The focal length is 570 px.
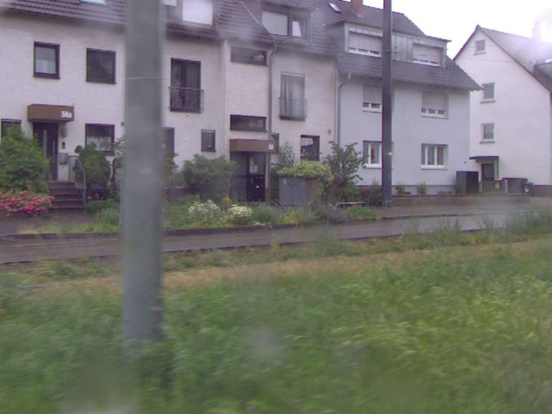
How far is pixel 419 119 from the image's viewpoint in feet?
107

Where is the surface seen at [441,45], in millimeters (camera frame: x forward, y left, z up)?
(34733, -9396, 8977)

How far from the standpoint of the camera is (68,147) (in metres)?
20.2

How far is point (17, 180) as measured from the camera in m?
17.5

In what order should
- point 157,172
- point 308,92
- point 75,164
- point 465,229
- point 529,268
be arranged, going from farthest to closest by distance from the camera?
point 308,92
point 75,164
point 465,229
point 529,268
point 157,172

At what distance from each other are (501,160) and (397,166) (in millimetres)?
14387

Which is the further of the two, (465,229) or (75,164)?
(75,164)

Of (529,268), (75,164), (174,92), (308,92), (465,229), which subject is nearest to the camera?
(529,268)

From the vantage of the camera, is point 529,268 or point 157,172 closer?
point 157,172

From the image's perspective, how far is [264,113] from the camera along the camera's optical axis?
25.4 m

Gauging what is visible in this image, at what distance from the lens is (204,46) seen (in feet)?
78.2

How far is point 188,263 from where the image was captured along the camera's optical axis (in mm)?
9249

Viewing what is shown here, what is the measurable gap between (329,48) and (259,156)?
6.47 metres

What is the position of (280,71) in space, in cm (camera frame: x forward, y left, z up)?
(2702, -17, 612)

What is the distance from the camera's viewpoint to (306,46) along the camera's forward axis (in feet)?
88.1

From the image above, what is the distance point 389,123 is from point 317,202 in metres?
13.9

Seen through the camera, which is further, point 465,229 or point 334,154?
point 334,154

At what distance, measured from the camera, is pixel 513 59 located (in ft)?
138

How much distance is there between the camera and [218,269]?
8.59m

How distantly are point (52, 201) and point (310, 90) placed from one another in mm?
13987

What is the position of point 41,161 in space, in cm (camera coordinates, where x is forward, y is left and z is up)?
(1771, 763, 141)

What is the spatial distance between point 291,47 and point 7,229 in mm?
16718

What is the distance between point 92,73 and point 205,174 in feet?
23.0
